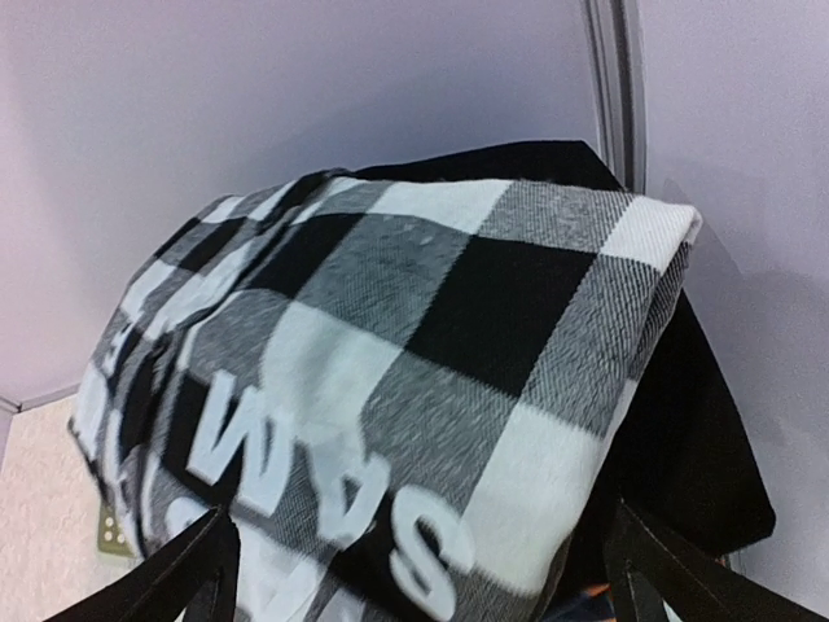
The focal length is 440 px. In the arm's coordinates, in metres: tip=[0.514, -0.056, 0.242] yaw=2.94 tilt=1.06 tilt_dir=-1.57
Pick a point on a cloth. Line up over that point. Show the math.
Cloth: at (393, 369)
Spot straight below the gripper: (421, 537)
Gap right in the picture: about -0.003 m
Gap up in the picture: about 0.040 m
Picture right, in the arm's axes = (cos(yaw), sin(yaw)) = (cos(2.94), sin(2.94)) = (-0.980, 0.200)
Picture up, in the arm's axes = (-sin(yaw), cos(yaw)) = (-0.200, -0.980)
Move = gap right * picture right + gap up * picture up = -0.003 * (-0.980, 0.200) + 0.040 * (-0.200, -0.980) = (-0.005, -0.040) m
Goal = tip + move = (0.514, -0.056) + (-0.005, -0.040) = (0.509, -0.096) m
Distance to move = sqrt((-0.005)^2 + (-0.040)^2) = 0.040 m
Already lined up (within 0.02 m)? 0.040 >= 0.02, so no
